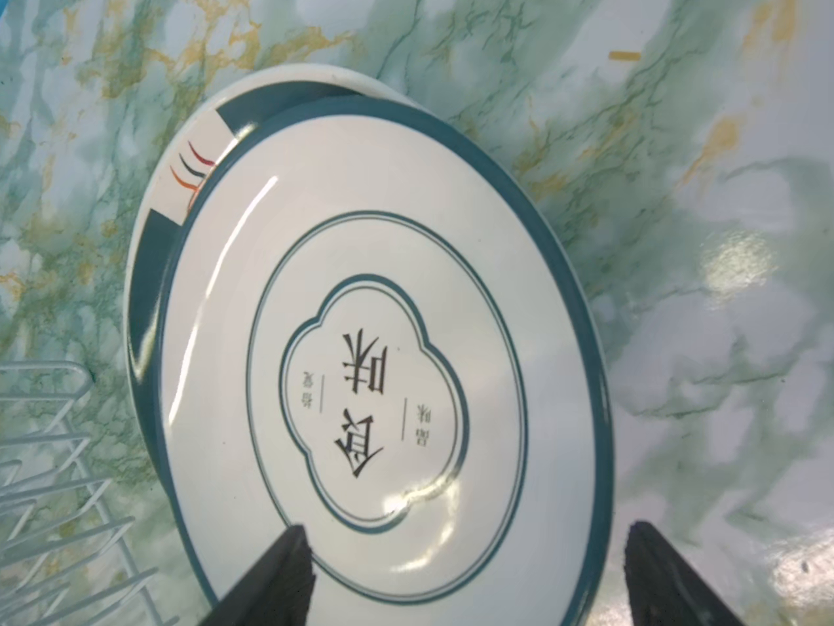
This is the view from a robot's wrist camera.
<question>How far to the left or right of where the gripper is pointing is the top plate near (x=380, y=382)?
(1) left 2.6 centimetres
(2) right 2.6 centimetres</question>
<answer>1</answer>
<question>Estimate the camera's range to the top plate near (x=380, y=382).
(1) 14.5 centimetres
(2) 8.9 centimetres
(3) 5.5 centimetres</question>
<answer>1</answer>
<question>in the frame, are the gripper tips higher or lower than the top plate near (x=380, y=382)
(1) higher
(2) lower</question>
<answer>2</answer>
